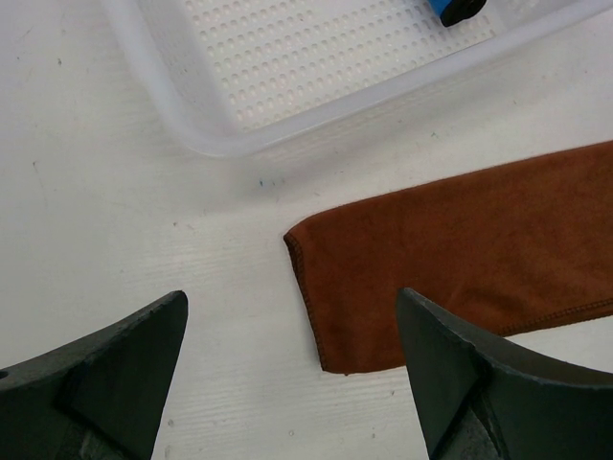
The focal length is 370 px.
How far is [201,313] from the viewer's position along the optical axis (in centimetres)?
29.6

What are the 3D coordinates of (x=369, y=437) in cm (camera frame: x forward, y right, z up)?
(29.4, 4.5, -16.2)

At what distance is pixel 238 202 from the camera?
1.015 feet

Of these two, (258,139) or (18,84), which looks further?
(18,84)

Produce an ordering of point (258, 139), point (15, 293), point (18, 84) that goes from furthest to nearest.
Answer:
1. point (18, 84)
2. point (15, 293)
3. point (258, 139)

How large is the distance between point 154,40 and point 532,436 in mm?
260

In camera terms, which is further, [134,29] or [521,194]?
[521,194]

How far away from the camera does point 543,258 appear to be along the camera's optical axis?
1.050ft

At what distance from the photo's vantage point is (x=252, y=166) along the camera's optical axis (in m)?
0.314

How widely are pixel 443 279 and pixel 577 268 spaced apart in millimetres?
122

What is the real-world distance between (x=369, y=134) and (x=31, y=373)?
297mm

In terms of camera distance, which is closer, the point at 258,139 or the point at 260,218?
the point at 258,139

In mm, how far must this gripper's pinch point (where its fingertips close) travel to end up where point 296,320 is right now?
160

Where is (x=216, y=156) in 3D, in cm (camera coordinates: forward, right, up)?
(21.1, -5.4, 4.3)

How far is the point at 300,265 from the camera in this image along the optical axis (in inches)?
11.92

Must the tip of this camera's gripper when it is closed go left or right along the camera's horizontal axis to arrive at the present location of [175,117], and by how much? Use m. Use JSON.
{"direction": "left", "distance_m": 0.069}

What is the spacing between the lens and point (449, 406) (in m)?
0.095

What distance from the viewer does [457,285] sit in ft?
1.021

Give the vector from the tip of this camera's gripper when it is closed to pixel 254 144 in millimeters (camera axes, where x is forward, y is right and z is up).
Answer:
(66, -25, 75)

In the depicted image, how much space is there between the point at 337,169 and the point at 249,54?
12.7 centimetres

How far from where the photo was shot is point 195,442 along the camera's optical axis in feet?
0.929

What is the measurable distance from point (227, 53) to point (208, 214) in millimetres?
142

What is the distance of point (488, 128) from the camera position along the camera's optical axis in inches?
13.26

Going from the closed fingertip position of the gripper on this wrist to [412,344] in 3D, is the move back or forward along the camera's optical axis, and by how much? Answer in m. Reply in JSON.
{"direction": "back", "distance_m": 0.021}

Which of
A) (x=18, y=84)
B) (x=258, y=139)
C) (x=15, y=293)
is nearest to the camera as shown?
(x=258, y=139)

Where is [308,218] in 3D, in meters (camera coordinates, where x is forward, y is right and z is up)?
(0.310, -0.003, 0.012)

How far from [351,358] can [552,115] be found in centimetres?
28.8
